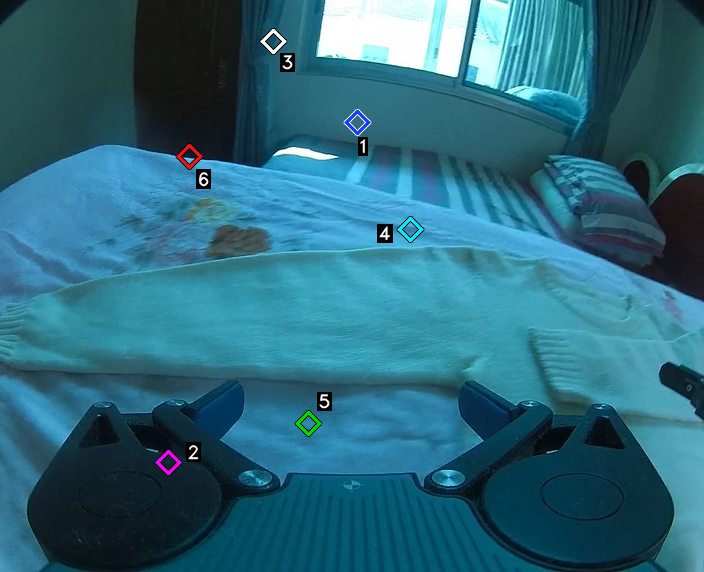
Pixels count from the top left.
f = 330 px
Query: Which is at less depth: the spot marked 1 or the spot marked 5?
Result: spot marked 5
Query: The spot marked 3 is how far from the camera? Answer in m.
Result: 1.26
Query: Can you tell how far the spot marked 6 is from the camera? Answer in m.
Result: 1.78
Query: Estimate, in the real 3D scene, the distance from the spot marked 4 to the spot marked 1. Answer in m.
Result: 1.57
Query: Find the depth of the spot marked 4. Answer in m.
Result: 0.33
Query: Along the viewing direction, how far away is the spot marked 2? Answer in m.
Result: 0.06
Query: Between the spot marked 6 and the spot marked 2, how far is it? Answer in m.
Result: 2.22
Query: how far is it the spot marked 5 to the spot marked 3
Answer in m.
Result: 1.84
